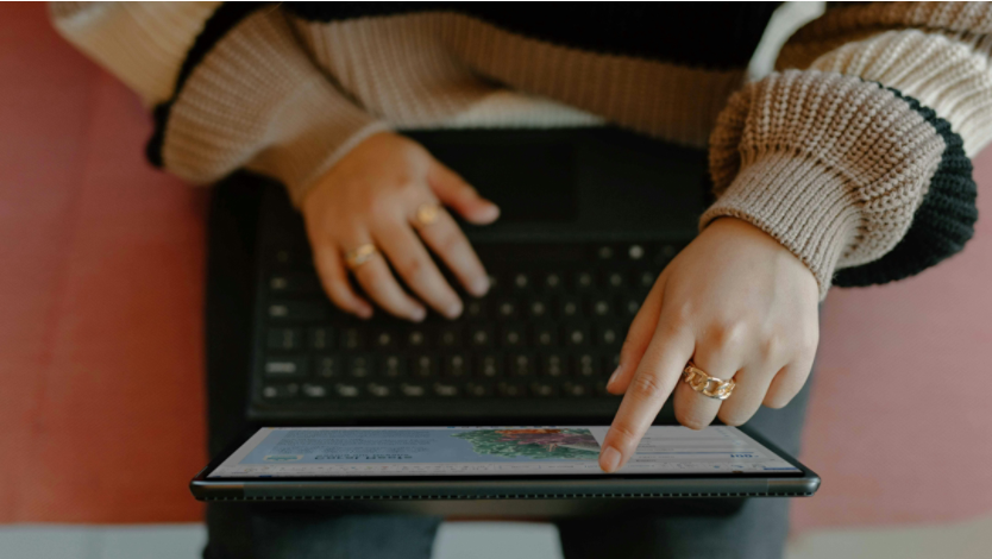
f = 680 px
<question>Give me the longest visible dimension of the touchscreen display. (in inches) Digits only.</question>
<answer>10.1</answer>
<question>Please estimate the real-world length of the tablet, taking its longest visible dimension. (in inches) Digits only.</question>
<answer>10.5</answer>
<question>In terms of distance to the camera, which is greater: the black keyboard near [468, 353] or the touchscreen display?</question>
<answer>black keyboard</answer>
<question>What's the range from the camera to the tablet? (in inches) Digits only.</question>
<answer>11.4</answer>
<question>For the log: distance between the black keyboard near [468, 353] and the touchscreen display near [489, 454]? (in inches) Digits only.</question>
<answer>3.9</answer>
